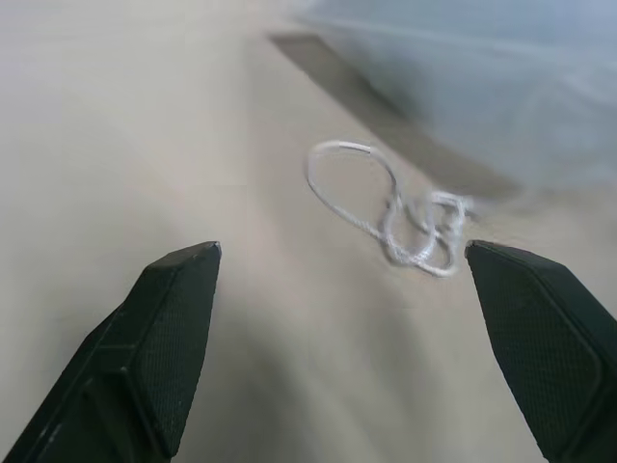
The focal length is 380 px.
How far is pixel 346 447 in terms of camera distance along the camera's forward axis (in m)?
0.109

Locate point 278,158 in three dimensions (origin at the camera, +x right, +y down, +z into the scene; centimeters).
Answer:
(-1.4, -3.7, 18.8)

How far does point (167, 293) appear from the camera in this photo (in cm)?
6.9

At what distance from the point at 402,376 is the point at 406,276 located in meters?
0.042

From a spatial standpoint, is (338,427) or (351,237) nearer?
(338,427)

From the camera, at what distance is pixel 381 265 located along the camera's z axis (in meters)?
0.154

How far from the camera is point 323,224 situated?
16.4cm

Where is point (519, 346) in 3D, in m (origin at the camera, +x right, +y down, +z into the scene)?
(0.043, 0.023, 0.075)

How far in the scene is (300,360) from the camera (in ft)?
0.404

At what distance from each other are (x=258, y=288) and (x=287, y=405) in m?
0.041

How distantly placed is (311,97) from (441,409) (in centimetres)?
18.1

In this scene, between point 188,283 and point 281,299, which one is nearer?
point 188,283

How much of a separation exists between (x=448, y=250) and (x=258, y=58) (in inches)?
6.97

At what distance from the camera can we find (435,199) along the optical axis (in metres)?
0.185

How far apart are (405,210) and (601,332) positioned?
0.119m

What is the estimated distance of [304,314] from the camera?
0.440 ft

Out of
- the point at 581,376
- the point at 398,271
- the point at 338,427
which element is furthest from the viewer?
the point at 398,271

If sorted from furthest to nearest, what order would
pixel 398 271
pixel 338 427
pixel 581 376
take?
1. pixel 398 271
2. pixel 338 427
3. pixel 581 376

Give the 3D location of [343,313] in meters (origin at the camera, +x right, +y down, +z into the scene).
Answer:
(0.013, 0.029, 0.137)

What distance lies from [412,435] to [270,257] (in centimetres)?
7.7

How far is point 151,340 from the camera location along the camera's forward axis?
6.3cm

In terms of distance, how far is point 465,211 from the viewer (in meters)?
0.181

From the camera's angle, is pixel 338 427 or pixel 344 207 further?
pixel 344 207
